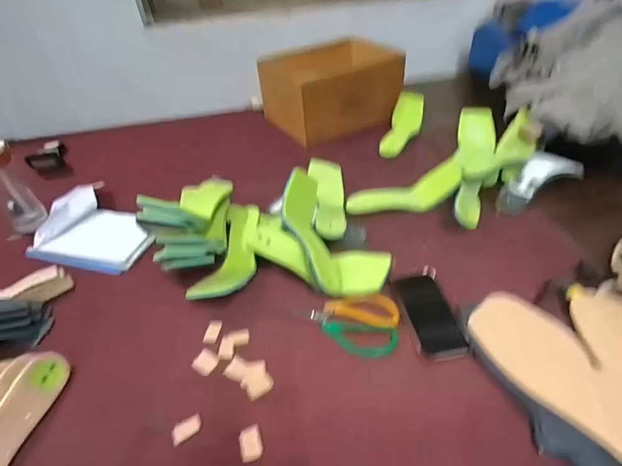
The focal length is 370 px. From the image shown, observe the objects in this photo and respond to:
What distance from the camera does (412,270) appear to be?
0.60 metres

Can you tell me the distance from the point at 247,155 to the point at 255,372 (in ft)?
2.71

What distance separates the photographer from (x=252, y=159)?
1.20m

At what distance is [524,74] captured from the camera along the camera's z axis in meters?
0.93

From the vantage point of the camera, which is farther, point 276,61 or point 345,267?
point 276,61

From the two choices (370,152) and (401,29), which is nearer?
(370,152)

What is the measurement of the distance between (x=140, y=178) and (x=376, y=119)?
2.079 ft

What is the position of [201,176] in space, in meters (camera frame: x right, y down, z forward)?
(-0.321, -0.166, 1.080)

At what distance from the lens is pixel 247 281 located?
0.59 m

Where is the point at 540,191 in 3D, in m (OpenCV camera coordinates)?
(0.453, -0.083, 0.726)

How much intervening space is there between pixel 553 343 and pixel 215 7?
119.0 cm

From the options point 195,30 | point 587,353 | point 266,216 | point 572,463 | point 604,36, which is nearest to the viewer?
point 572,463

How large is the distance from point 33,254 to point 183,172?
437mm

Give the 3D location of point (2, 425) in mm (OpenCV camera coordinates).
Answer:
(-365, 228, 434)

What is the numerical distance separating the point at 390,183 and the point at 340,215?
7.78 inches

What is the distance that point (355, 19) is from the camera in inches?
49.09

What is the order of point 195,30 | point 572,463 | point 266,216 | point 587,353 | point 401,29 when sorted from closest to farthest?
point 572,463 → point 587,353 → point 266,216 → point 195,30 → point 401,29

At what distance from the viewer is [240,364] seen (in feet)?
1.66

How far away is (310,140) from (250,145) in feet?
1.00

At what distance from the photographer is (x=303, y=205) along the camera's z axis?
65.3 centimetres

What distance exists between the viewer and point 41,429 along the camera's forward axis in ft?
1.50

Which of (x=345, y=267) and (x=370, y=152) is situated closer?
(x=345, y=267)

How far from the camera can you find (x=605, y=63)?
86.4 centimetres
